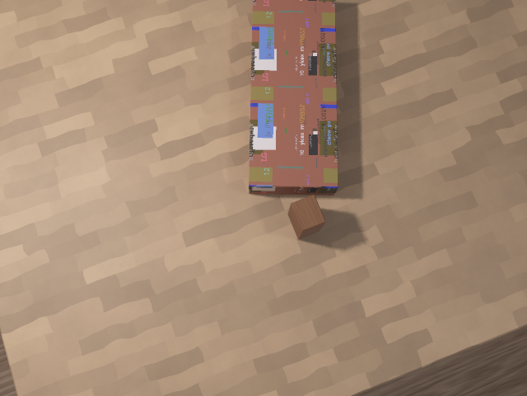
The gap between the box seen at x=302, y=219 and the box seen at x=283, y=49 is 13 millimeters.
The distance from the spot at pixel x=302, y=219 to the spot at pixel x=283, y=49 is 203 millimeters.
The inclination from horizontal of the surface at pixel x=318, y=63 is 0°.
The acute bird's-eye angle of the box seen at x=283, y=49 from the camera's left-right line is 89°.
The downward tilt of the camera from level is 77°.
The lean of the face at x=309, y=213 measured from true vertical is 90°.
